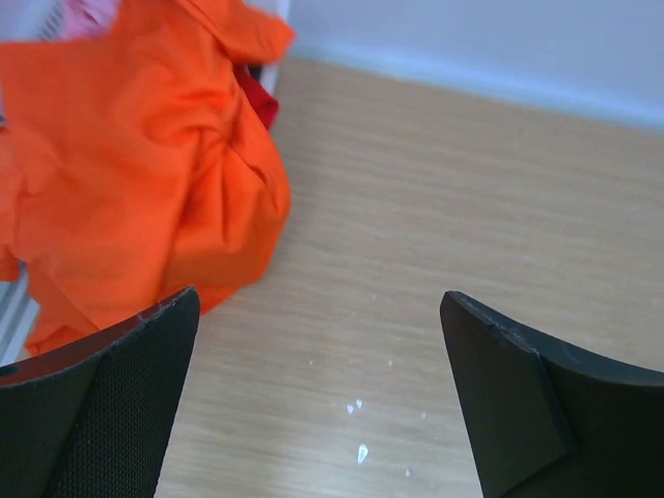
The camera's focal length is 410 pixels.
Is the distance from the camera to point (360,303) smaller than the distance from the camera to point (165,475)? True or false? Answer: false
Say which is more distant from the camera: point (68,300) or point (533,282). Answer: It's point (533,282).
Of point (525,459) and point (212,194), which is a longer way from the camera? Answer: The more distant is point (212,194).
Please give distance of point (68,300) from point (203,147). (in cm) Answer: Approximately 16.9 centimeters.
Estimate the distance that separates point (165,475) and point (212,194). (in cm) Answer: It comes to 25.6 centimeters.
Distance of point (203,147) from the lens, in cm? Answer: It's roughly 32.8 centimeters from the lens.
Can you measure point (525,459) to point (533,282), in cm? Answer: Around 42.1 centimeters.
